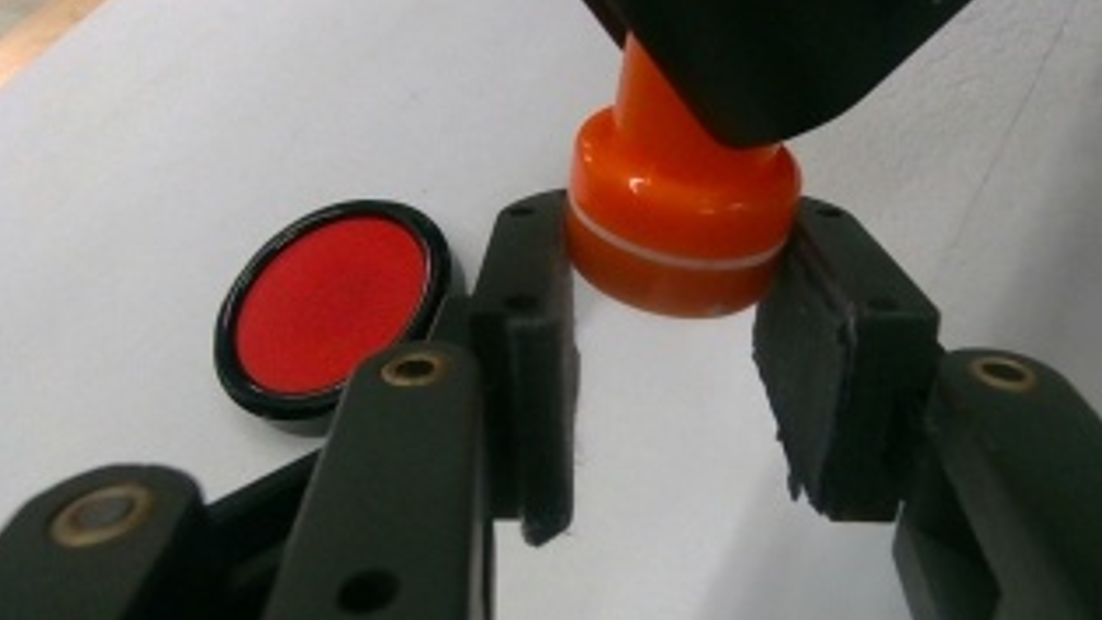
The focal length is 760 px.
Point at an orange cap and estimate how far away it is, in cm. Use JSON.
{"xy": [680, 201], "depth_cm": 7.5}
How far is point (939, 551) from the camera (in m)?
0.078
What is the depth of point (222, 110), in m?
0.283
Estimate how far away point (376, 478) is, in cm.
6.2
